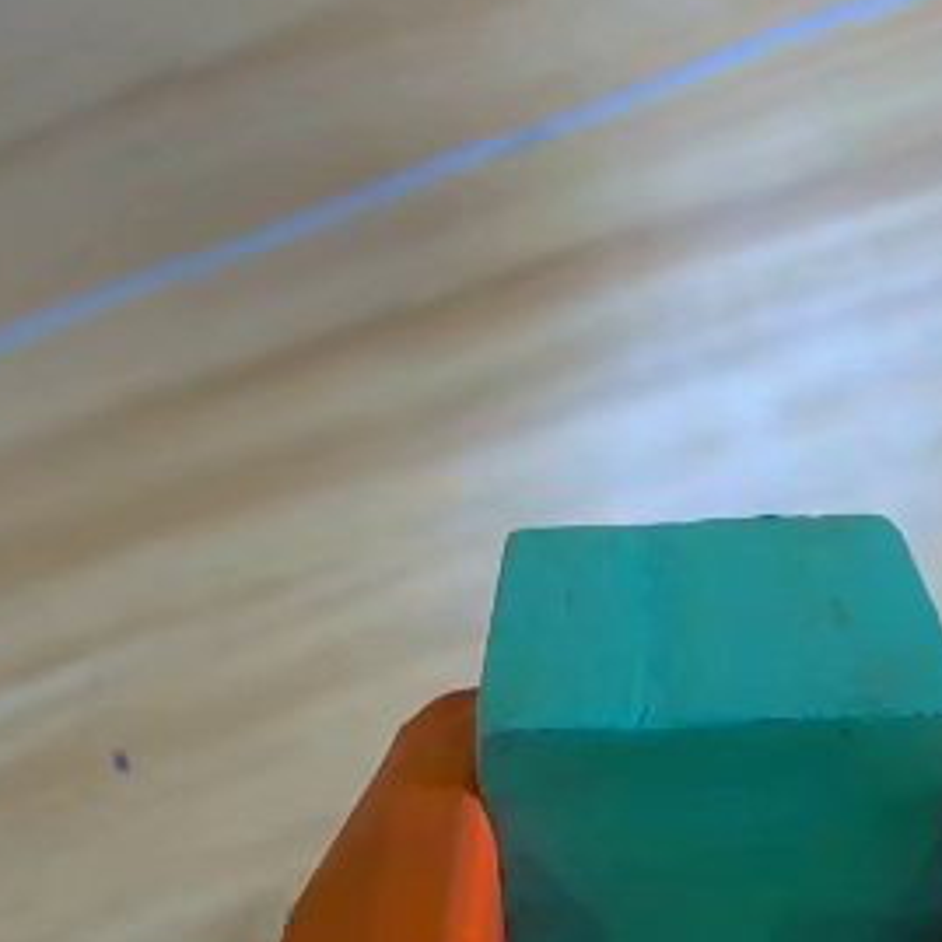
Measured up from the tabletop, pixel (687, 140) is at 0 millimeters.
